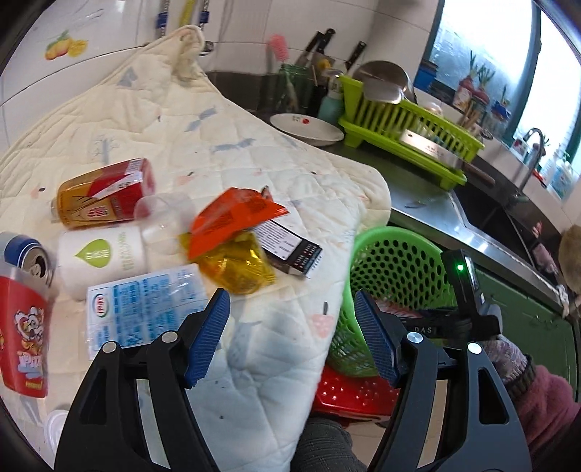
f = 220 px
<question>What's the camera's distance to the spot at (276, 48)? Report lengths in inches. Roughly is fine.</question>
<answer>I'd say 19 inches.</answer>
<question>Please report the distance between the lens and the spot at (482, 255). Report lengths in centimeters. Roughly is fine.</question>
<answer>Somewhere near 37 centimeters.</answer>
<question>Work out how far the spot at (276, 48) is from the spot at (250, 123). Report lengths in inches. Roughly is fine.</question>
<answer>Approximately 13 inches.</answer>
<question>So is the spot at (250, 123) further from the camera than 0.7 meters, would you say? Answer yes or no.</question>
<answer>no</answer>
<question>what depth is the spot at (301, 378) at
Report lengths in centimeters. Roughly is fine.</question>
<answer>Around 16 centimeters.</answer>
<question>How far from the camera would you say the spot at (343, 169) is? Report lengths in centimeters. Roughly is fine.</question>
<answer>The camera is 40 centimeters from the spot at (343, 169).</answer>
